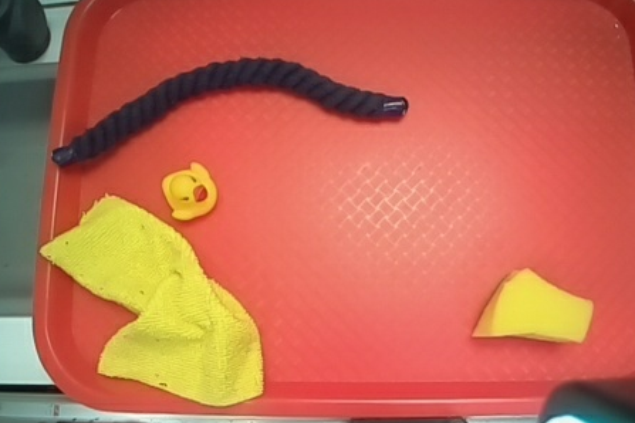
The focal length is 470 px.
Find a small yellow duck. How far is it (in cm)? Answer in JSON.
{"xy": [192, 192], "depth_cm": 29.8}
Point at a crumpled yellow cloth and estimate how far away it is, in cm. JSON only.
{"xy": [162, 305], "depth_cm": 27.1}
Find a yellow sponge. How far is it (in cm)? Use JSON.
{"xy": [533, 307], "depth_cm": 28.6}
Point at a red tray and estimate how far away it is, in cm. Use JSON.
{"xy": [502, 0], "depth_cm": 33.3}
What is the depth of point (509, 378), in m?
0.301
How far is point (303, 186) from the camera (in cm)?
31.0
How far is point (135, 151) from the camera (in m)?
0.308
